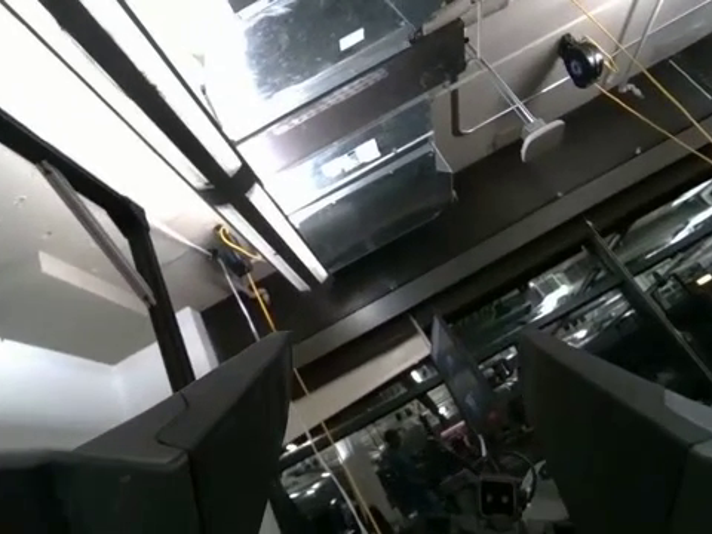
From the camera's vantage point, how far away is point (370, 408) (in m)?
3.815

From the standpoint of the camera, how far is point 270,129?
231.9cm

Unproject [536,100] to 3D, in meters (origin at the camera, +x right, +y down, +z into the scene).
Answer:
(1.387, -1.282, 3.662)

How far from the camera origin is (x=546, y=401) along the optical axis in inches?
3.61

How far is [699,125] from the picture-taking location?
149.41 inches

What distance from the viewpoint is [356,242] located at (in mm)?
3712

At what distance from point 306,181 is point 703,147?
127.43 inches

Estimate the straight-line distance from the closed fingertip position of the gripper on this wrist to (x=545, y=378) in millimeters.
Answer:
30

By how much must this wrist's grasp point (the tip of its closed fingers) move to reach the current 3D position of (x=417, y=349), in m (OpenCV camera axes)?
(0.485, 0.643, 3.759)

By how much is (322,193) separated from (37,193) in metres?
1.539

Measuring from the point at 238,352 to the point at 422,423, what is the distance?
5.282ft

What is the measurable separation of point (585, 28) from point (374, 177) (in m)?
1.795

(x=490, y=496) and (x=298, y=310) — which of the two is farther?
(x=298, y=310)

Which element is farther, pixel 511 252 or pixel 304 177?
pixel 511 252

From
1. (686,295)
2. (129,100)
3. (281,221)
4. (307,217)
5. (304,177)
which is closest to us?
(129,100)

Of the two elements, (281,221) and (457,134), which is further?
(457,134)

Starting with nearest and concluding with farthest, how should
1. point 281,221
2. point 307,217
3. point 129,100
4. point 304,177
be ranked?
point 129,100 → point 281,221 → point 304,177 → point 307,217

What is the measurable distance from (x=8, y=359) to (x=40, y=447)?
66.5 centimetres

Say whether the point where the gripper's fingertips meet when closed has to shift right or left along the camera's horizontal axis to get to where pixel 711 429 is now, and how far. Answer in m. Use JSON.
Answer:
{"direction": "right", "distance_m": 0.035}

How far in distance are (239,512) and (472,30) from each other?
10.002ft

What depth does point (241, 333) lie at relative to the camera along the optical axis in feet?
13.508

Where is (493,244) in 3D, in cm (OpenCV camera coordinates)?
(109.9, -18.3, 383.2)

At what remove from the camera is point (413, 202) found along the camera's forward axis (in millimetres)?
3506

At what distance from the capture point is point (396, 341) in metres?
3.910

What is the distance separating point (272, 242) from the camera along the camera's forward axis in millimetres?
2256

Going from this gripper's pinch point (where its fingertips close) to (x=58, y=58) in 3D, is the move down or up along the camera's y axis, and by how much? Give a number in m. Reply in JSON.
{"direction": "up", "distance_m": 0.541}

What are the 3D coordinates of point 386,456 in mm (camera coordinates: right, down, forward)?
(234, 1439, 3655)
